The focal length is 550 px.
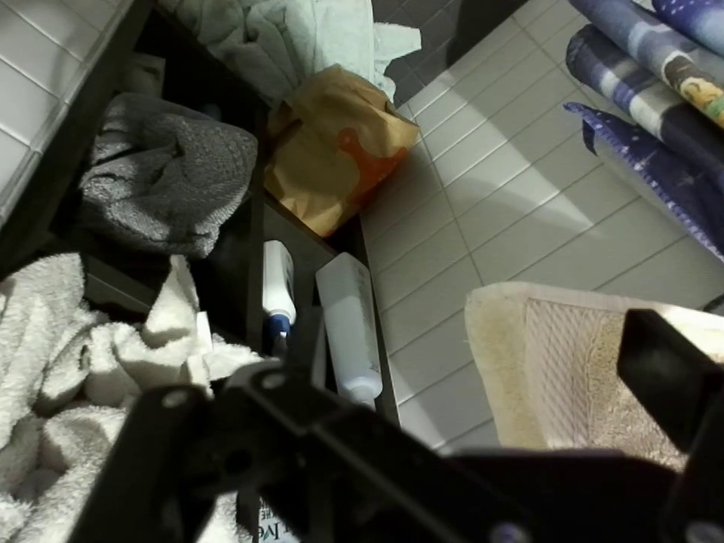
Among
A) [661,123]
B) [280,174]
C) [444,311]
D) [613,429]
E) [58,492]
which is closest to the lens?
[613,429]

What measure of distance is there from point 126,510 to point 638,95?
0.492m

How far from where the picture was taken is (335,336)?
669 mm

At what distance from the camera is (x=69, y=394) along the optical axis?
36.7 cm

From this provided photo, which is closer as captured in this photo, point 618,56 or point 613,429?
point 613,429

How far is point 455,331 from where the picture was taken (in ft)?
2.129

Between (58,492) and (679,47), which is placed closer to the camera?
(58,492)

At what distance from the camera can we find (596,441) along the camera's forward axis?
23.0cm

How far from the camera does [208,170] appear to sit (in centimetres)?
55.9

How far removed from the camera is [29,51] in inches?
17.21

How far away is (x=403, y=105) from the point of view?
1020 mm

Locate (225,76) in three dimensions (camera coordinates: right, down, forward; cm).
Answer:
(-20.0, -28.7, 81.8)

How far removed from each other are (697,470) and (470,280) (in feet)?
1.964

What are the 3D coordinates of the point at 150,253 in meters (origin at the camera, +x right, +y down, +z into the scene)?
(-0.215, -0.019, 0.567)

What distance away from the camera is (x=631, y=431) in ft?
0.747

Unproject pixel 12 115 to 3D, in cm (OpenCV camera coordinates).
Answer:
(-23.9, -10.7, 38.3)

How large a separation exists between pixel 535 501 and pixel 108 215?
525 mm

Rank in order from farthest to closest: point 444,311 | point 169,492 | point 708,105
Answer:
point 444,311
point 708,105
point 169,492

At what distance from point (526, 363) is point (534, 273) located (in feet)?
1.256

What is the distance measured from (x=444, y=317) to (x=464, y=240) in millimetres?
113

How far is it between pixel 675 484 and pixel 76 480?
0.984 feet

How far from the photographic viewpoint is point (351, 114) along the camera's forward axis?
2.390 ft

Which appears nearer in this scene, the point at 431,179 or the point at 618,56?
the point at 618,56
